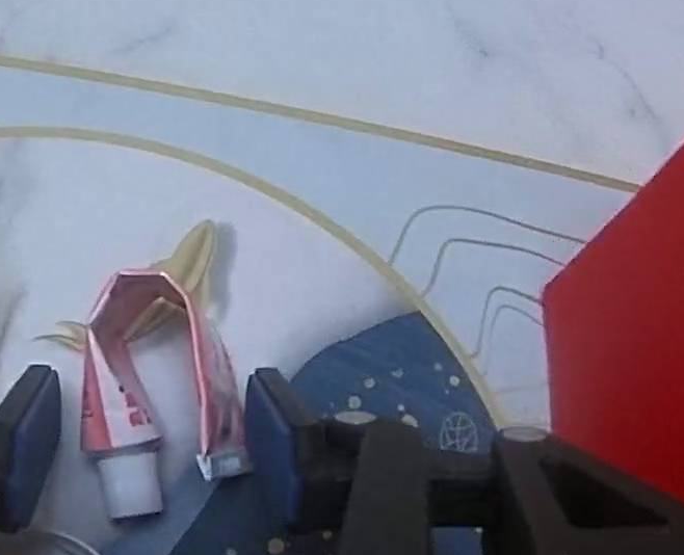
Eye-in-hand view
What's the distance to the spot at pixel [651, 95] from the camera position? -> 10.3 in.
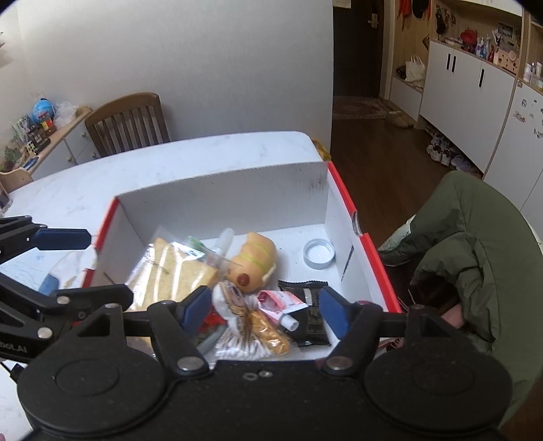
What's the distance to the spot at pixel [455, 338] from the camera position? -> 2.3 in.
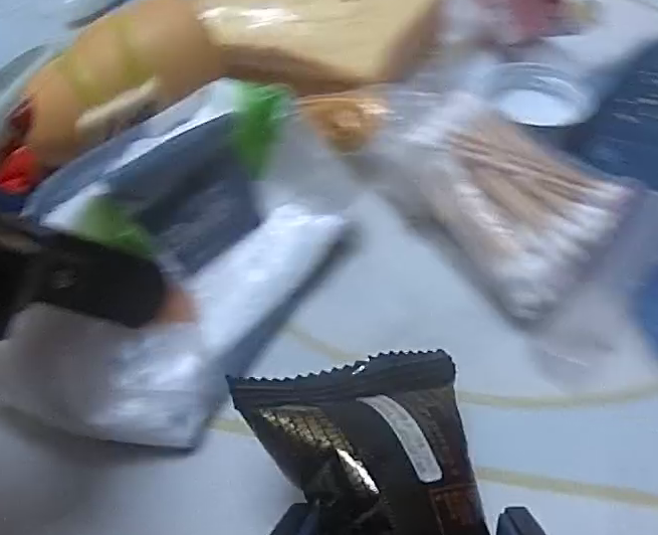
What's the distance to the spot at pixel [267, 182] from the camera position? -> 8.9 in.
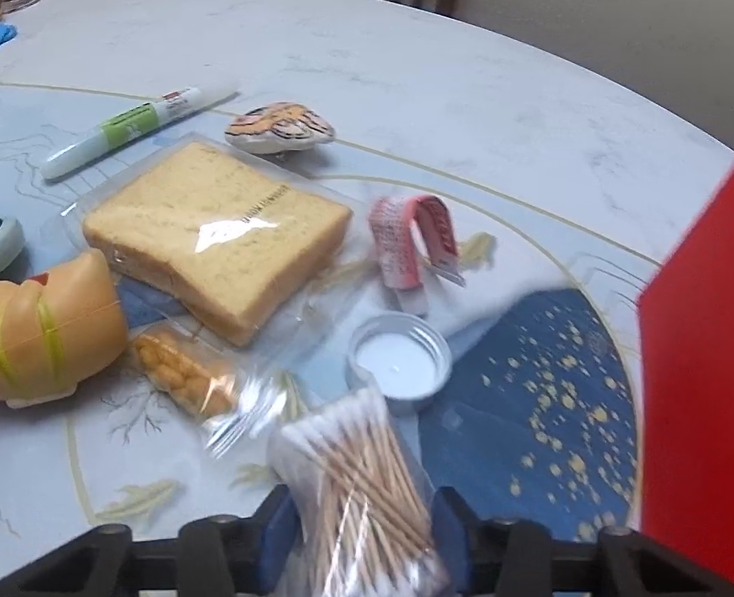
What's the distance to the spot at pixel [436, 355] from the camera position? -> 8.0 in.
